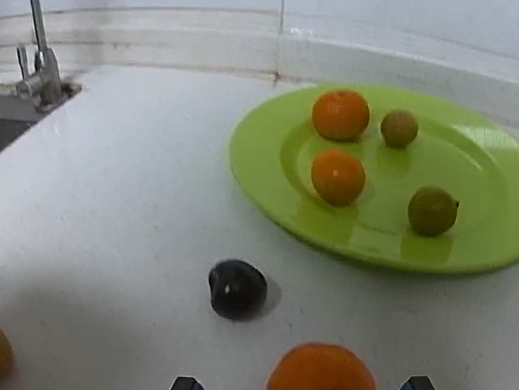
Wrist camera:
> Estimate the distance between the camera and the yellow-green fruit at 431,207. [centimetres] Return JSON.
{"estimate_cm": 24.7}
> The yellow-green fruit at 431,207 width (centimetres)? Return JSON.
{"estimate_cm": 2.8}
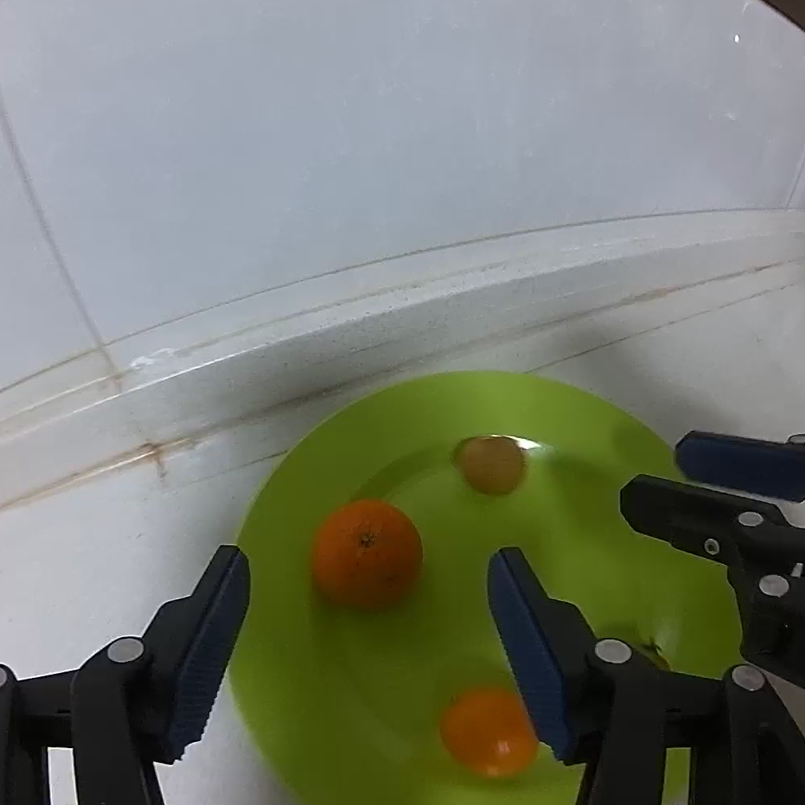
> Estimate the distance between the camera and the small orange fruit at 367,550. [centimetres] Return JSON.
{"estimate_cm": 16.7}
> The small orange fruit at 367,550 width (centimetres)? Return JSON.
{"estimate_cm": 4.0}
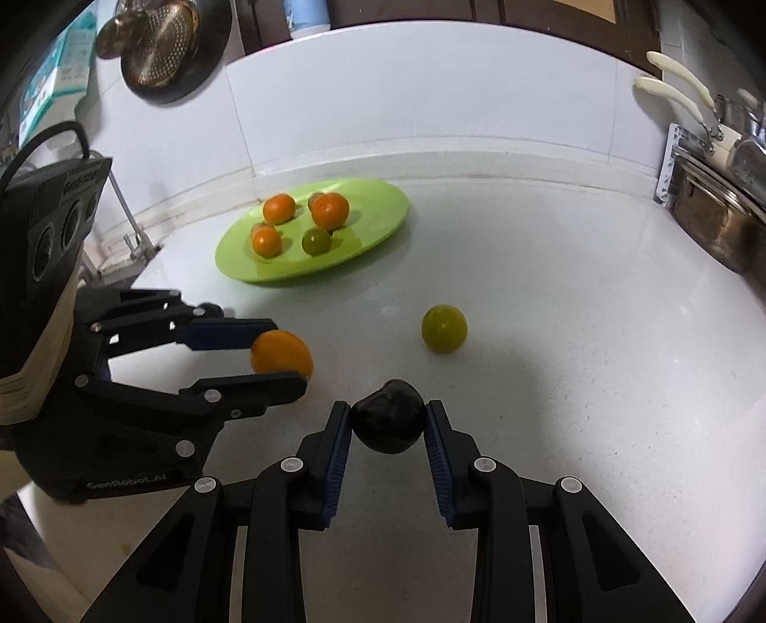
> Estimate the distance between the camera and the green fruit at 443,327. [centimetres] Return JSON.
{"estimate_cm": 17.0}
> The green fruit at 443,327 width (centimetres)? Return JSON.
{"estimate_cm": 2.8}
